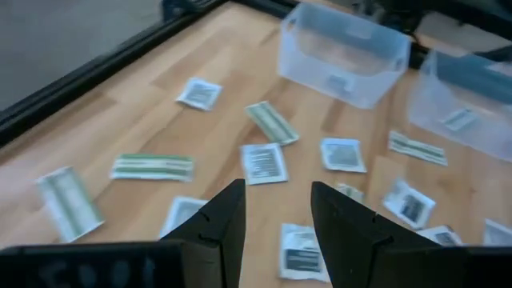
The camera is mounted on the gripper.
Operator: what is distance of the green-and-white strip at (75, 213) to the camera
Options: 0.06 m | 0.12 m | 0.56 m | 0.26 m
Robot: 0.26 m
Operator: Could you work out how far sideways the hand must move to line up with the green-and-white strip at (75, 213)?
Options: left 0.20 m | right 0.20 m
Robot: left 0.20 m
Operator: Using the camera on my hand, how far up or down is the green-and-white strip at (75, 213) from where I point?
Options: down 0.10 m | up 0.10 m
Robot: down 0.10 m
